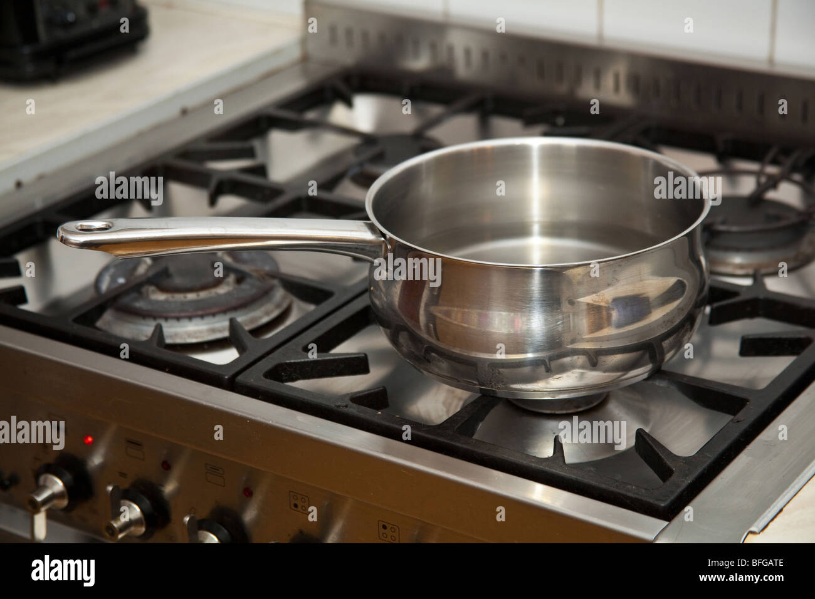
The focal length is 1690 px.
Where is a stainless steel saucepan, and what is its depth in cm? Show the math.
Pixel: (497, 265)
Opposite edges: (62, 225), (703, 279)
Span in the image = √((703 − 62)² + (279 − 225)²) = 643 px
Actual span ≈ 32.1 cm
Distance from the camera = focal length × actual span / span in the image = 1690 × 32.1 / 643 = 84.4 cm
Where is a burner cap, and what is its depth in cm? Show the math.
Pixel: (192, 296)
Opposite edges: (99, 292), (284, 289)
Span in the image = √((284 − 99)² + (292 − 289)²) = 185 px
Actual span ≈ 10.9 cm
Distance from the camera = focal length × actual span / span in the image = 1690 × 10.9 / 185 = 99.6 cm
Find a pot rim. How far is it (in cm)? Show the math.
Pixel: (531, 141)
Opposite edges: (367, 191), (708, 195)
Span in the image = √((708 − 367)² + (195 − 191)²) = 341 px
Actual span ≈ 18.4 cm
Distance from the camera = focal length × actual span / span in the image = 1690 × 18.4 / 341 = 91.2 cm
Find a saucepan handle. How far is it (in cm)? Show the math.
Pixel: (222, 236)
Opposite edges: (56, 234), (383, 239)
Span in the image = √((383 − 56)² + (239 − 234)²) = 327 px
Actual span ≈ 16.0 cm
Distance from the camera = focal length × actual span / span in the image = 1690 × 16.0 / 327 = 82.7 cm
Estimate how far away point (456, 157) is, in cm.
93.7
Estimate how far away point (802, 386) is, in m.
0.871
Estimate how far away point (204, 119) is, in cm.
123.3
